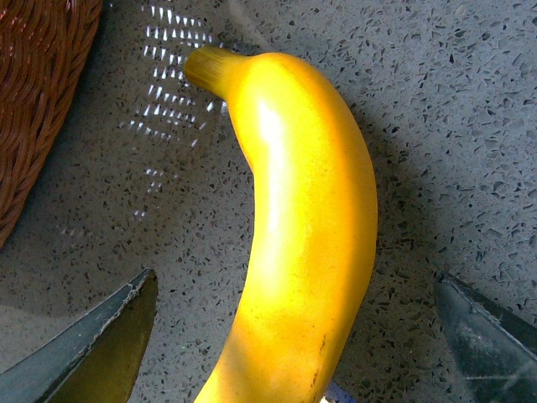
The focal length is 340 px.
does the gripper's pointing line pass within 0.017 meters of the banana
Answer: no
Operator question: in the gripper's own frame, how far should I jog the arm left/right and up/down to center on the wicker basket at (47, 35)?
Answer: left 0.099 meters, up 0.062 meters
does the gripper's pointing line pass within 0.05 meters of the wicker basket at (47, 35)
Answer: no
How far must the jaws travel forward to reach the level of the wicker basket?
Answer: 0.077 meters
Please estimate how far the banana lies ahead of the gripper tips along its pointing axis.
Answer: 0.014 meters
